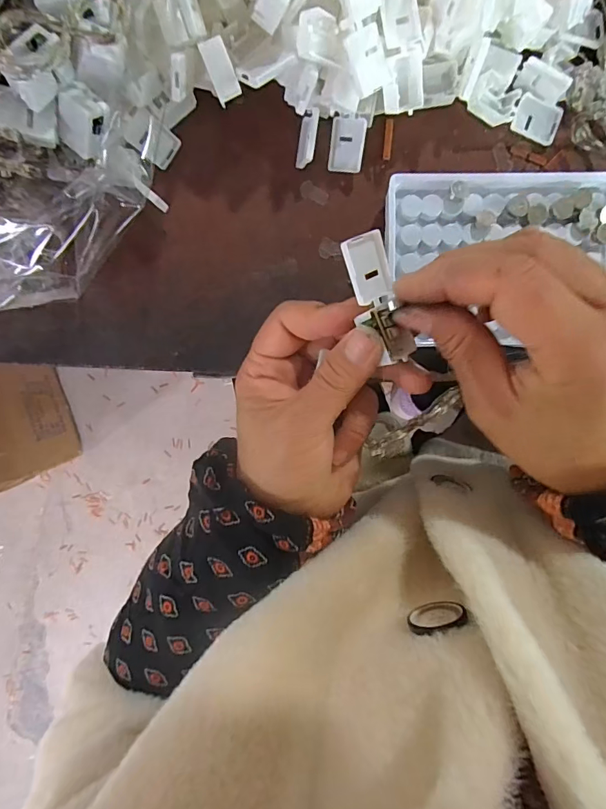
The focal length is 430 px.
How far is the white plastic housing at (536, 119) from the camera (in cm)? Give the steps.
Opposite edges: (515, 111), (558, 129)
Physical size ~ 2.7 cm
Size in pixels = sqrt((558 - 515)**2 + (129 - 111)**2) = 47 px
Depth = focal length * physical size / size in pixels = 430 * 2.7 / 47 = 24.7 cm
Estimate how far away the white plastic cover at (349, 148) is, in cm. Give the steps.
Opposite edges: (351, 115), (344, 173)
Physical size ~ 3.4 cm
Size in pixels = sqrt((351 - 344)**2 + (173 - 115)**2) = 58 px
Depth = focal length * physical size / size in pixels = 430 * 3.4 / 58 = 25.2 cm
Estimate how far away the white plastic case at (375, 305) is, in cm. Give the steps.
Opposite edges: (355, 237), (395, 364)
Physical size ~ 5.8 cm
Size in pixels = sqrt((395 - 355)**2 + (364 - 237)**2) = 133 px
Depth = focal length * physical size / size in pixels = 430 * 5.8 / 133 = 18.8 cm
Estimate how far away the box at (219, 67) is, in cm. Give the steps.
Opposite edges: (208, 38), (231, 100)
Physical size ~ 3.3 cm
Size in pixels = sqrt((231 - 208)**2 + (100 - 38)**2) = 66 px
Depth = focal length * physical size / size in pixels = 430 * 3.3 / 66 = 21.5 cm
